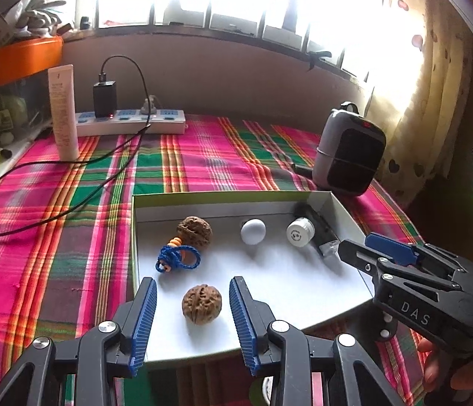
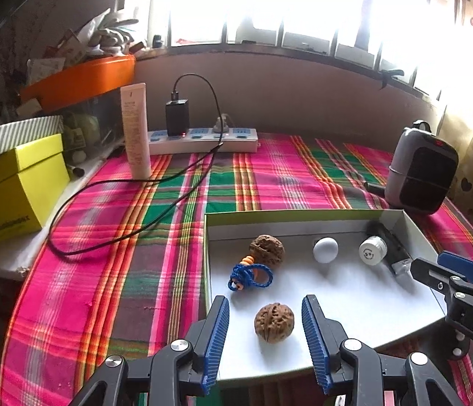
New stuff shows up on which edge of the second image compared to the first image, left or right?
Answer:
Left.
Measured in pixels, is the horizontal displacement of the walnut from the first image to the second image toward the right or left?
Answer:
Right.
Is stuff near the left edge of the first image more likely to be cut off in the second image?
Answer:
No.
